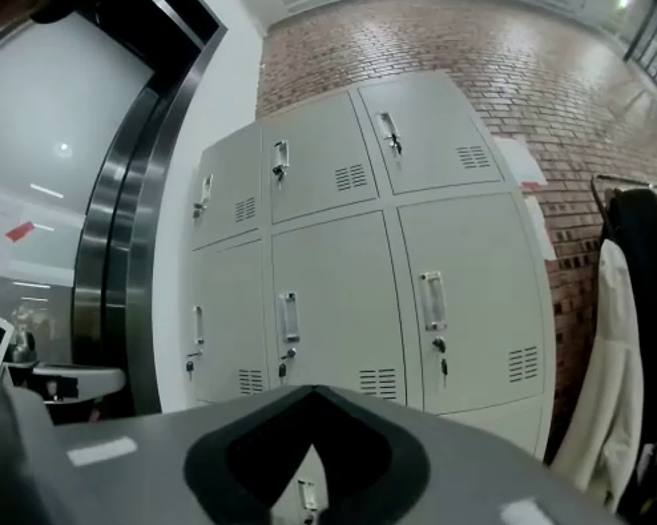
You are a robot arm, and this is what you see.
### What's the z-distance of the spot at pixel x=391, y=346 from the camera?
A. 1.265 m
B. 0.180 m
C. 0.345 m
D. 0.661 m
C. 0.345 m

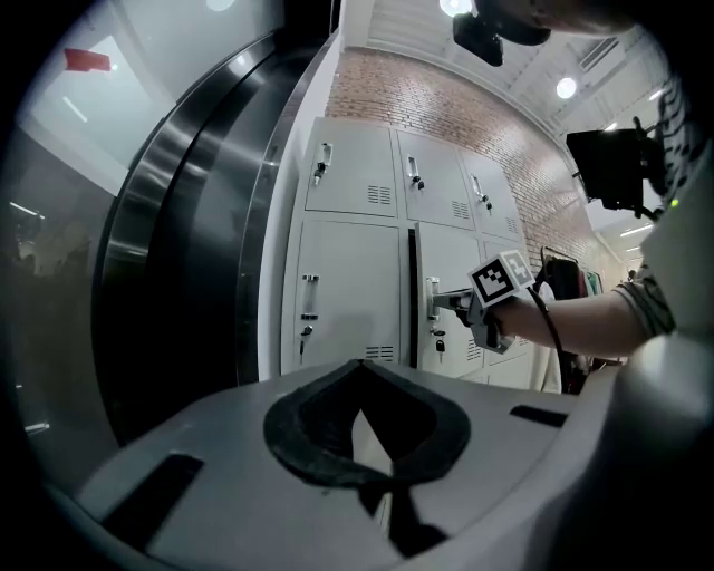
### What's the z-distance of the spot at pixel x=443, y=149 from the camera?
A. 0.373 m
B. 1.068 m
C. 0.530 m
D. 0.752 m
C. 0.530 m

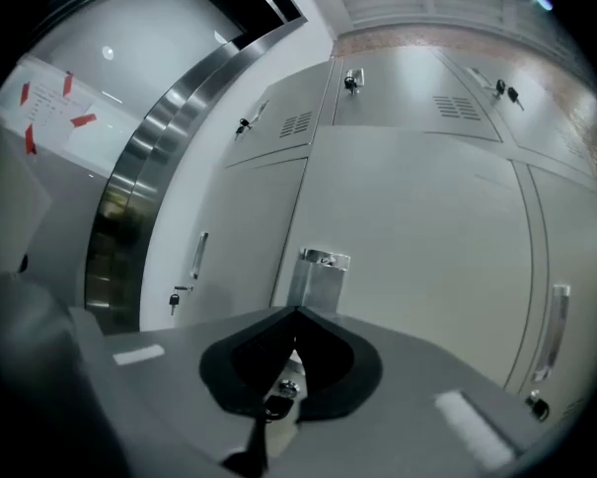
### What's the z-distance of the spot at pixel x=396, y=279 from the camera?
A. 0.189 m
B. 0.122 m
B. 0.122 m

